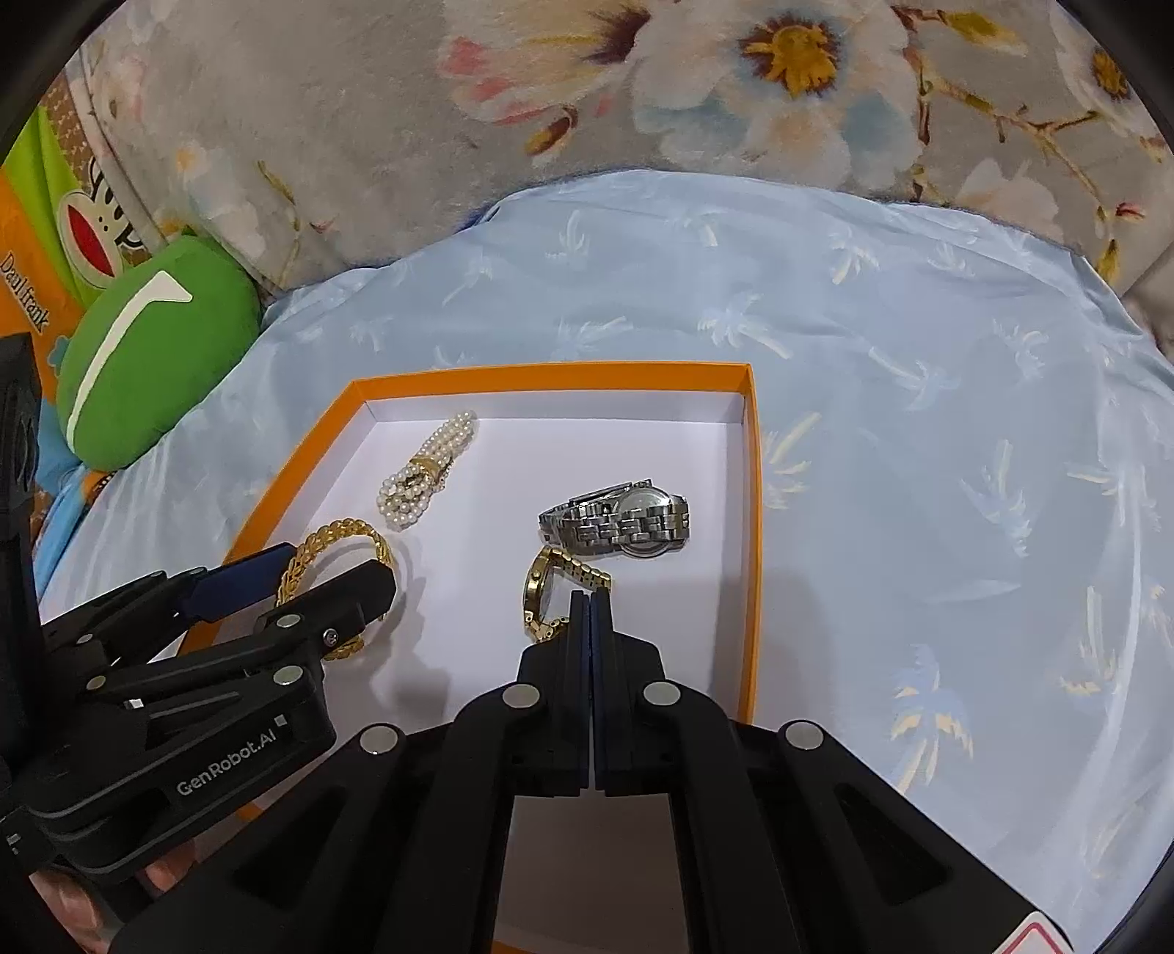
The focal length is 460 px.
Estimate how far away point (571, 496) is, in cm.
18.1
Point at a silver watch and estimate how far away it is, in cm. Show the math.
Pixel: (637, 518)
Edges: (544, 536), (688, 511)
Size in pixels = sqrt((688 - 544)^2 + (536 - 511)^2) = 146 px
Real size: about 5.2 cm
Depth = focal length * real size / size in pixels = 460 * 5.2 / 146 = 16.4 cm
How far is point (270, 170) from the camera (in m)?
0.284
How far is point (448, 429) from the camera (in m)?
0.211
